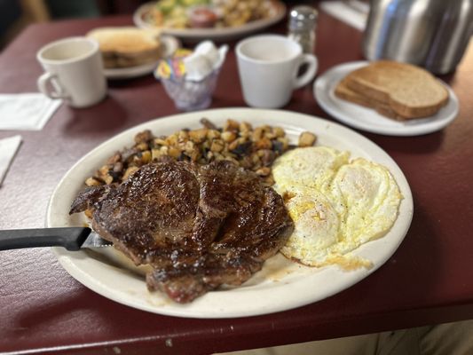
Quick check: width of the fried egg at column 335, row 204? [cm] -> 11.6
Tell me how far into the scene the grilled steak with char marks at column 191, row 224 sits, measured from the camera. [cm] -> 42.7
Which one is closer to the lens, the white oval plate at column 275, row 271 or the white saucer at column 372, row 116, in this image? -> white oval plate
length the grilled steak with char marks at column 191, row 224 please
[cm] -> 18.8
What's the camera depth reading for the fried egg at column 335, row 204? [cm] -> 45.1
